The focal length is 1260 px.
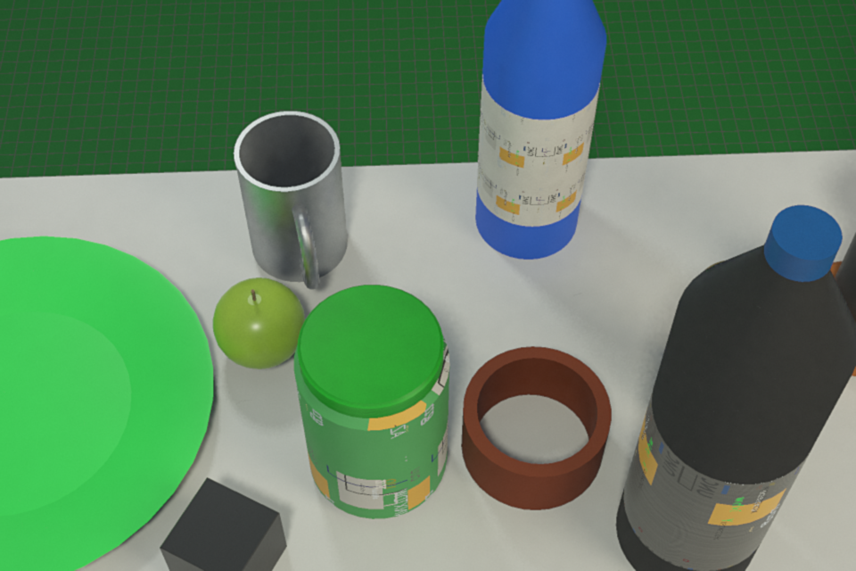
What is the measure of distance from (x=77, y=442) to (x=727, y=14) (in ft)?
4.65

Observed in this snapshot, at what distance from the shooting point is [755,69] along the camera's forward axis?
188.2 centimetres

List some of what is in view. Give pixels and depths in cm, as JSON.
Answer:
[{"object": "jar", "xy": [374, 400], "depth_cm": 68.7}]

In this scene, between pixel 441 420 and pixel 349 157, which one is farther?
pixel 349 157

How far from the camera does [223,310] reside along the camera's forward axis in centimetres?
83.2

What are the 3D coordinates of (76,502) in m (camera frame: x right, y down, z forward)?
(-0.224, 0.138, 0.801)

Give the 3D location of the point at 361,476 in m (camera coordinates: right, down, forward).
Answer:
(-0.039, 0.114, 0.748)

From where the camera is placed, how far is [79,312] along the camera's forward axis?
0.89 metres

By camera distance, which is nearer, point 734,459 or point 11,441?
point 734,459

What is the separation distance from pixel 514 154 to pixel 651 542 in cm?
26.3

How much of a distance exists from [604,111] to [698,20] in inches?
9.79

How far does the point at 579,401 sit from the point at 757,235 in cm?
21.0

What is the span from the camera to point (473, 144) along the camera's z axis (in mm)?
1798

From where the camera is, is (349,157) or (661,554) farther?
(349,157)

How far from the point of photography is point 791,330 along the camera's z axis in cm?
56.3

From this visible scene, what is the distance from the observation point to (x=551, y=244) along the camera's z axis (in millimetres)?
909

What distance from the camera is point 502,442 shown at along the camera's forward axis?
32.83 inches

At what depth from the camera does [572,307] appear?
0.90 meters
